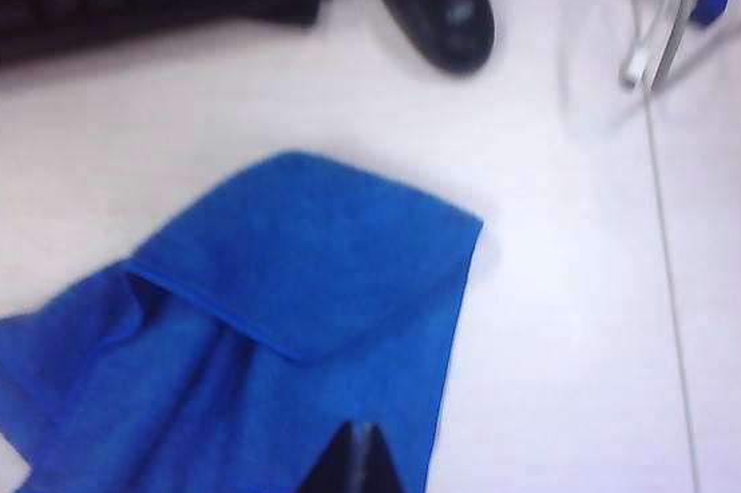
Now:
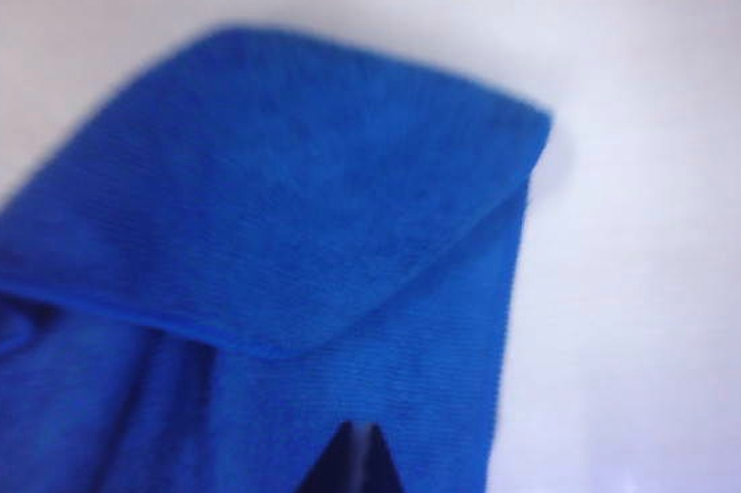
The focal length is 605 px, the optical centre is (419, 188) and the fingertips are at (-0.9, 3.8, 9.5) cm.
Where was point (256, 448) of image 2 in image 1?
[273, 418]
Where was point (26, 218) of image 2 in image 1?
[167, 240]
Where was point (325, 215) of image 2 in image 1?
[336, 265]
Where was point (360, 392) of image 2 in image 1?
[346, 398]
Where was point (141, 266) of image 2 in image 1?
[225, 279]
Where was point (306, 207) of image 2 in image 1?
[325, 259]
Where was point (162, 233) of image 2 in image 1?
[240, 262]
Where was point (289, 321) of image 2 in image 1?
[306, 331]
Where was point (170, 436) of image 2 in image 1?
[212, 412]
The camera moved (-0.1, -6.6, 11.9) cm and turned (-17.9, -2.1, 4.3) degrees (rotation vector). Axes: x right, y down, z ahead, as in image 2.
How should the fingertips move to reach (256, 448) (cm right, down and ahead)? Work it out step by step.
In image 1: (273, 418)
Lens distortion: small
With the camera's turn undone = (273, 418) rotated by (17.9, 2.1, -4.3) degrees = (315, 227)
Disparity in y = 227 - 448 = -221 px
Pixels from centre = 227 - 188 = 39 px
Depth = (focal length * move down - pixels from centre * move ahead) / disparity = (605 * (-6.6) - 39 * 11.9) / (-221) = (-3993 - 464.1) / (-221) = -4457.1 / (-221) = 20.2 cm
Right of the camera = (x - centre x) * depth / focal length = (256 - 419) * 20.2 / 605 = -5.4 cm
Down from the camera = (y - centre y) * depth / focal length = (448 - 188) * 20.2 / 605 = 8.7 cm
Offset = (right, down, depth) - fingertips = (-5.4, 8.7, 20.2) - (-0.9, 3.8, 9.5) = (-4.5, 4.9, 10.7) cm
Between the fingers? no
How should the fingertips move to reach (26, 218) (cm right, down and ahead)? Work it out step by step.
In image 1: (167, 240)
Lens distortion: small
With the camera's turn undone = (167, 240) rotated by (17.9, 2.1, -4.3) degrees = (186, 68)
Disparity in x = 186 - 26 = 160 px
Pixels from centre = 186 - 419 = -233 px
Depth = (focal length * move right - pixels from centre * move ahead) / disparity = (605 * (-0.1) - (-233) * 11.9) / 160 = (-60.5 - (-2772.7)) / 160 = 2712.2 / 160 = 17.0 cm
Right of the camera = (x - centre x) * depth / focal length = (26 - 419) * 17.0 / 605 = -11.0 cm
Down from the camera = (y - centre y) * depth / focal length = (218 - 188) * 17.0 / 605 = 0.8 cm
Offset = (right, down, depth) - fingertips = (-11.0, 0.8, 17.0) - (-0.9, 3.8, 9.5) = (-10.1, -3.0, 7.5) cm
Between the fingers? no
